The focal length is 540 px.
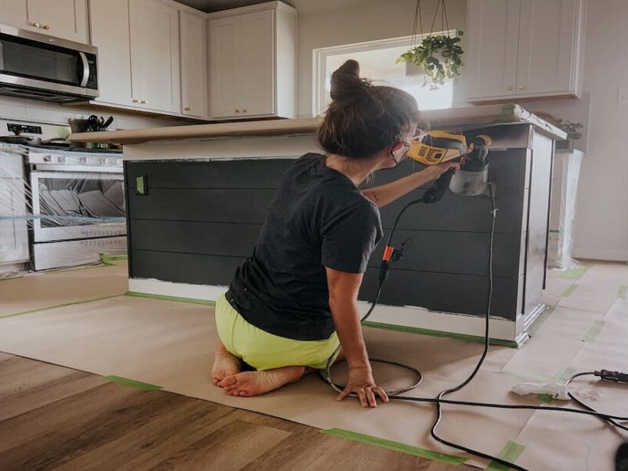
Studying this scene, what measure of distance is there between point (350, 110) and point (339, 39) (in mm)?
4077

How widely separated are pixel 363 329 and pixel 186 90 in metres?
3.75

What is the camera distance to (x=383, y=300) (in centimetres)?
221

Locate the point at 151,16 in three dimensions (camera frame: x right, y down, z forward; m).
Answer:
(-1.42, -1.91, 4.70)

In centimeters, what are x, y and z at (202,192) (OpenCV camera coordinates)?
(-53, -20, 257)

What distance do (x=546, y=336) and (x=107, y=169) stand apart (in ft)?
10.2

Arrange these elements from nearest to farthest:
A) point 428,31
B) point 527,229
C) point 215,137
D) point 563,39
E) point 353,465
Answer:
point 353,465 < point 527,229 < point 215,137 < point 563,39 < point 428,31

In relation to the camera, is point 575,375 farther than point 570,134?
No

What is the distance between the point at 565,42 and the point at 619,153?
941 mm

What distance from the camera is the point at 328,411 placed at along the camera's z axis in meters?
1.37

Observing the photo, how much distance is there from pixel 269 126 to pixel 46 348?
1140mm

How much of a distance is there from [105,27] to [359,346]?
3893mm

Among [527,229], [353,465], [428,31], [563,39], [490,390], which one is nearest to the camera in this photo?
[353,465]

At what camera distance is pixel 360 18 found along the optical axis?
5.03 m

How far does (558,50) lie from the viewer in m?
4.03

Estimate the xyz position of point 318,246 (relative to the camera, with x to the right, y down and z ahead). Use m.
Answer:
(0.01, 0.03, 1.43)

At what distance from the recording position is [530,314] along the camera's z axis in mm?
2257

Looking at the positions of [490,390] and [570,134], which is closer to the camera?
[490,390]

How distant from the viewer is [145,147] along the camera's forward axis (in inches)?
106

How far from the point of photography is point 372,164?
4.67ft

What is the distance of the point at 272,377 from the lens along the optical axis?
149cm

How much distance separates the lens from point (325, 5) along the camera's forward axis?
5.08m

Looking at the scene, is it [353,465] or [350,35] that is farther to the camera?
[350,35]
